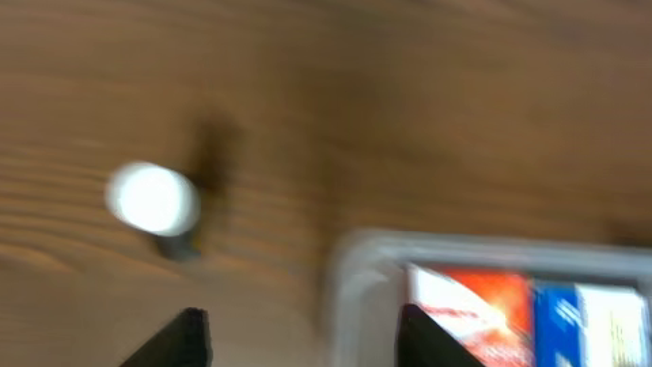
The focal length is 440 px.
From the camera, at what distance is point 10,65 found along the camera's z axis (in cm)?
31.3

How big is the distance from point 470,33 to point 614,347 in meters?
0.235

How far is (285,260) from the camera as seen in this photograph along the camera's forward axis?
11.93 inches

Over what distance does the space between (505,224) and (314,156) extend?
0.471ft

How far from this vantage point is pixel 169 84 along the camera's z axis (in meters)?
0.321

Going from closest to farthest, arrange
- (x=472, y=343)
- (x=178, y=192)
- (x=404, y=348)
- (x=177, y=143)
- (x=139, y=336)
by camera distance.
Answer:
(x=404, y=348)
(x=178, y=192)
(x=472, y=343)
(x=139, y=336)
(x=177, y=143)

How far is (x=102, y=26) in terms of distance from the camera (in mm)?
326

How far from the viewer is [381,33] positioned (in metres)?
0.345

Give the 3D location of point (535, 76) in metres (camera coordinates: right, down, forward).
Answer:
(0.160, -0.082, 0.349)

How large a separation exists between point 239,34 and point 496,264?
252 millimetres

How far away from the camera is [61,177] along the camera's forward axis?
0.984 feet

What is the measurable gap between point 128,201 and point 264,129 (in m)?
0.144

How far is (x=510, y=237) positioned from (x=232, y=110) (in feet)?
0.713

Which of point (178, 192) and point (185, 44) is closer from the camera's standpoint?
point (178, 192)

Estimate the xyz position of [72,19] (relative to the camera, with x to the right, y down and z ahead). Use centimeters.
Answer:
(-19.8, -12.8, 32.5)

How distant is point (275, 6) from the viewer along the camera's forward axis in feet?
1.121

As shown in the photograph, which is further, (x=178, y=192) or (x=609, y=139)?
(x=609, y=139)

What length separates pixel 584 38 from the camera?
14.15 inches

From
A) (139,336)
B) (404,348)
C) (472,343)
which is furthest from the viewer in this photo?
(139,336)

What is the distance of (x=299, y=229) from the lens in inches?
12.13

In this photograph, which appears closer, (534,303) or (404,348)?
(404,348)

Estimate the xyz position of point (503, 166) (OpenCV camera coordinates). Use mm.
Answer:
(128, -13, 331)
